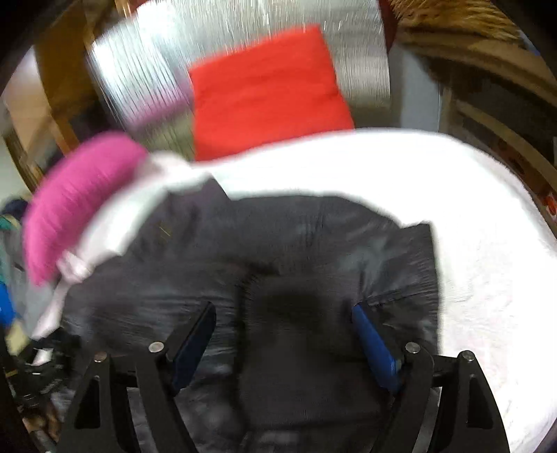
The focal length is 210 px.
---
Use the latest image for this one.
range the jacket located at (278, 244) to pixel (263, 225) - 3.1 centimeters
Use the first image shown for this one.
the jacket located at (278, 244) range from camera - 17.9 centimeters
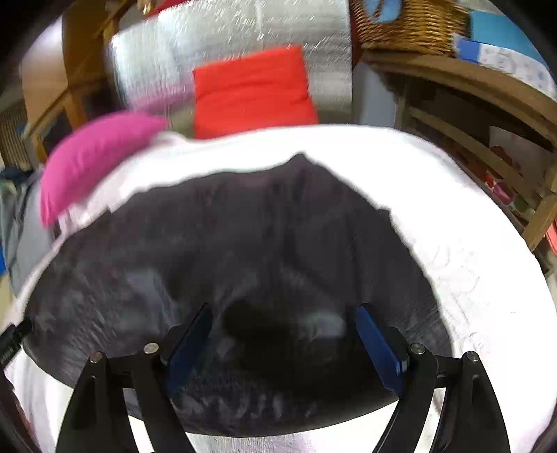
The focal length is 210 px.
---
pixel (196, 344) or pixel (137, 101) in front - pixel (196, 344)
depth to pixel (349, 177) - 32.9 centimeters
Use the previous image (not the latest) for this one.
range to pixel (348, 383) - 9.1 centimeters
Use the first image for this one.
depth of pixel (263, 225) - 20.0 centimeters
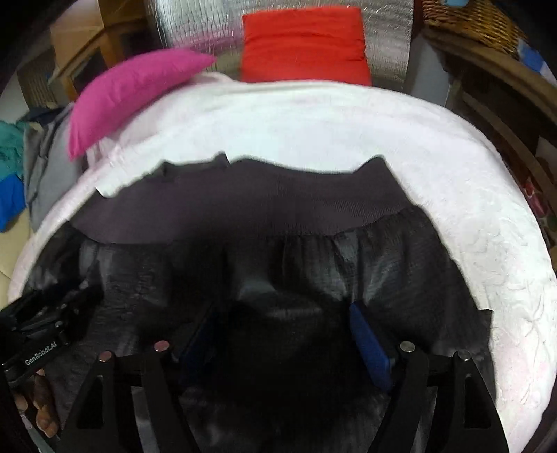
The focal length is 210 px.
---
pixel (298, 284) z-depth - 12.6 centimeters
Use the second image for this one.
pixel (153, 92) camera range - 60.2 centimeters
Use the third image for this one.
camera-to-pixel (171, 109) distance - 36.1 centimeters
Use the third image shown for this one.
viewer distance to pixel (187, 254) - 14.0 centimeters
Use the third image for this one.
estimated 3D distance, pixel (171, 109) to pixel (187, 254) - 42.0 centimeters
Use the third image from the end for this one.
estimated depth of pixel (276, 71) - 40.2 centimeters
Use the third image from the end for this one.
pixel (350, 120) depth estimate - 44.4 centimeters
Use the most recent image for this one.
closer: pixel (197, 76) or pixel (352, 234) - pixel (352, 234)
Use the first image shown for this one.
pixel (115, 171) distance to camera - 28.0 centimeters
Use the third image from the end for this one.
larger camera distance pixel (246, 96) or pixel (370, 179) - pixel (246, 96)
